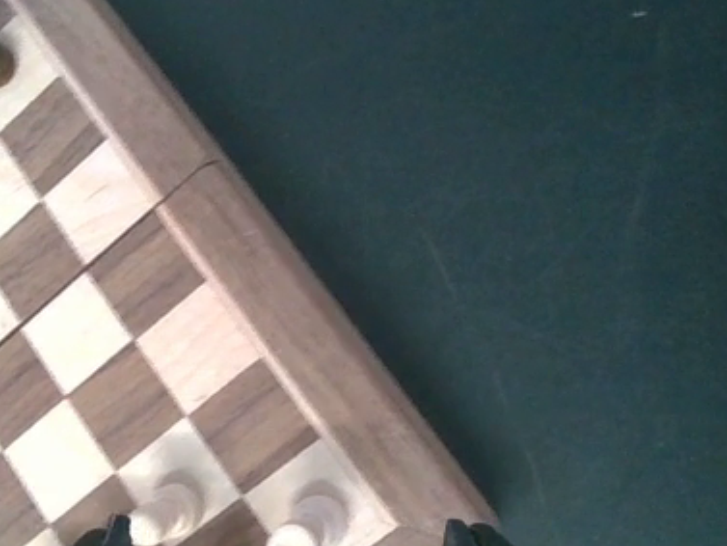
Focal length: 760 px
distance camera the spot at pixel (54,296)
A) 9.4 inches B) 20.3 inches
A) 9.4 inches
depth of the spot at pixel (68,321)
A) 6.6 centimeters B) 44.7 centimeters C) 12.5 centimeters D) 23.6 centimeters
D) 23.6 centimeters
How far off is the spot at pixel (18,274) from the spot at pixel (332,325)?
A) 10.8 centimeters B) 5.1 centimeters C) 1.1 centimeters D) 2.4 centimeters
A) 10.8 centimeters
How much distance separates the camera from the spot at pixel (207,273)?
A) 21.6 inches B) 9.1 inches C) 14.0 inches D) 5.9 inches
B) 9.1 inches
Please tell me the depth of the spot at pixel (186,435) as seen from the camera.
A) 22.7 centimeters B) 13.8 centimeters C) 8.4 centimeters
A) 22.7 centimeters
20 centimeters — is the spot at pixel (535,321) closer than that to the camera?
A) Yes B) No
B) No
